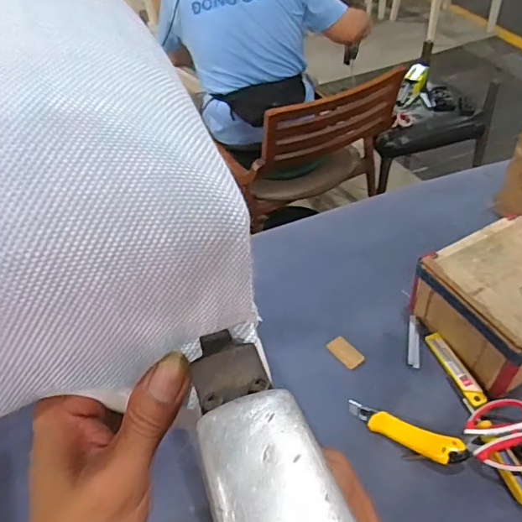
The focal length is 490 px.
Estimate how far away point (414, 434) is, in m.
0.70
